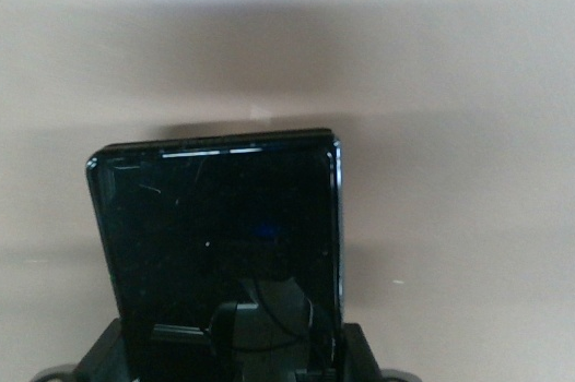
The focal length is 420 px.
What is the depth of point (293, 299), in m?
0.130
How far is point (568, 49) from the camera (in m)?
0.149
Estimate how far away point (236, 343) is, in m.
0.136
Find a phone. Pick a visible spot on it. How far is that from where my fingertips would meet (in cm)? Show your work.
Where the fingertips would meet: at (240, 337), depth ≈ 16.4 cm
Phone: at (220, 226), depth ≈ 12.3 cm
Ahead = object depth - fingertip depth = 12.3 - 16.4 = -4.1 cm
Right of the fingertips ≈ -0.3 cm
Down from the fingertips ≈ -4.7 cm
Distance = sqrt(ahead^2 + right^2 + down^2) = sqrt((-4.1)^2 + (-0.3)^2 + (-4.7)^2) = 6.2 cm
